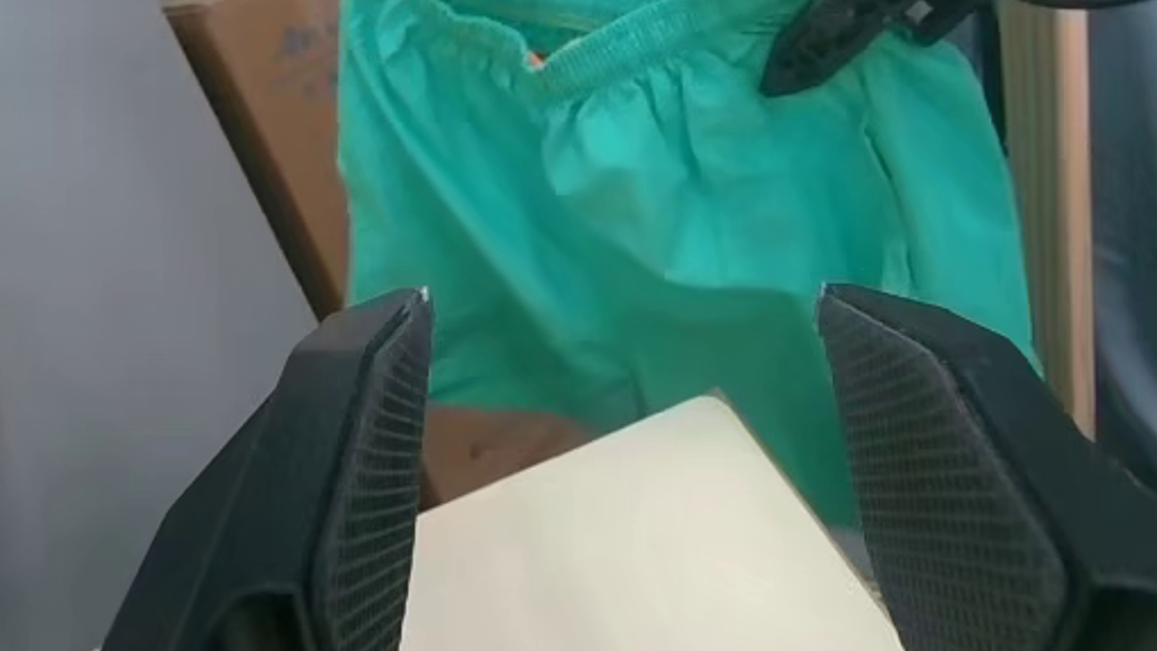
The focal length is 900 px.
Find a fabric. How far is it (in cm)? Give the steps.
Pixel: (625, 225)
Edges: (353, 232), (1015, 227)
Span in pixels = sqrt((1015 - 353)**2 + (232 - 227)**2) = 662 px
True span ~ 31.0 cm
Distance = focal length * true span / span in pixels = 900 * 31.0 / 662 = 42.1 cm
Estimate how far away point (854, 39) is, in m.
0.34
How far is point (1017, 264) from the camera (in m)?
0.38
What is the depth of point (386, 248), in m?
0.47
